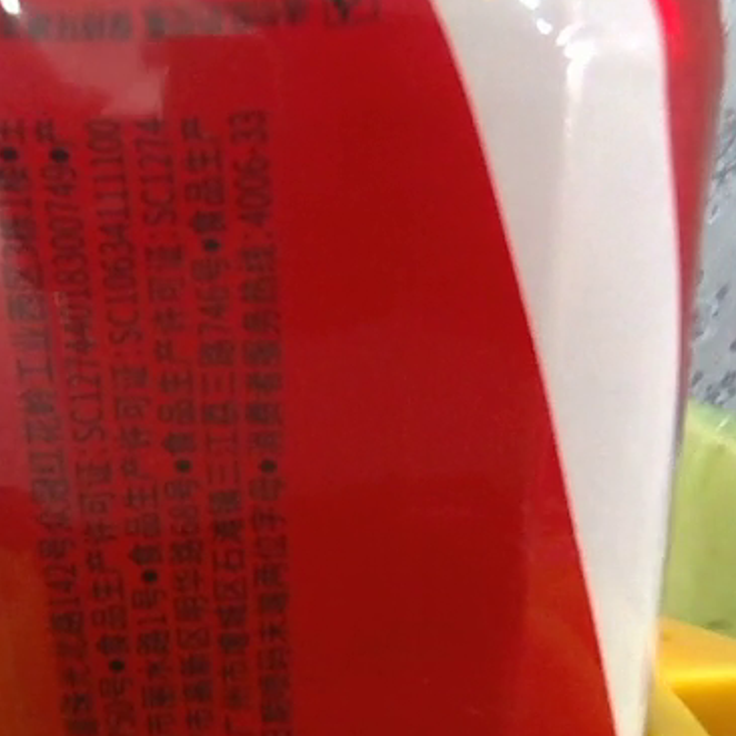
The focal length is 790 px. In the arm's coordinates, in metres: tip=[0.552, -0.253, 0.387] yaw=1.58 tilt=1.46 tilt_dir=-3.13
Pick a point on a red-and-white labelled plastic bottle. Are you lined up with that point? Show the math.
Red-and-white labelled plastic bottle: pixel (282, 360)
Where the gripper would land if lowered straight down: (282, 637)
Offset right in the picture ≈ 0.002 m
Offset up in the picture ≈ -0.016 m, ignoring height (the point only appears above the landing spot because of the viewpoint)
Picture right, in the arm's axes = (cos(yaw), sin(yaw)) = (cos(1.58), sin(1.58)) = (-0.009, 1.000)
Picture up, in the arm's axes = (-sin(yaw), cos(yaw)) = (-1.000, -0.009)
Move = offset right * picture right + offset up * picture up = 0.002 * (-0.009, 1.000) + (-0.016) * (-1.000, -0.009) = (0.016, 0.002) m
New position = tip + move = (0.552, -0.253) + (0.016, 0.002) = (0.568, -0.251) m
Distance to move = sqrt(0.016^2 + 0.002^2) = 0.016 m
Lined up (within 0.02 m)? 0.016 < 0.02, so yes
